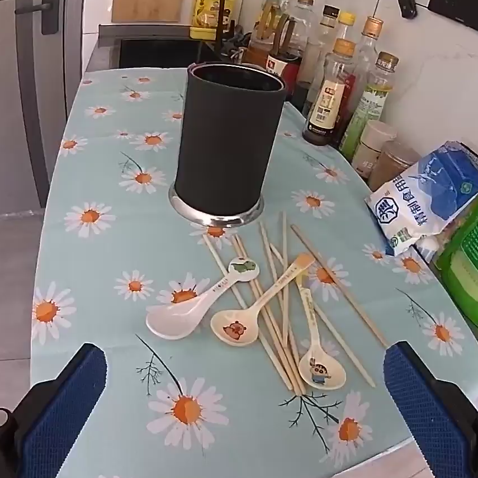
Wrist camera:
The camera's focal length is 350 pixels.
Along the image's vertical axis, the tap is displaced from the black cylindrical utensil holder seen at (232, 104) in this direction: up.
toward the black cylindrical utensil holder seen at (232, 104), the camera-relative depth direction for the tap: closer
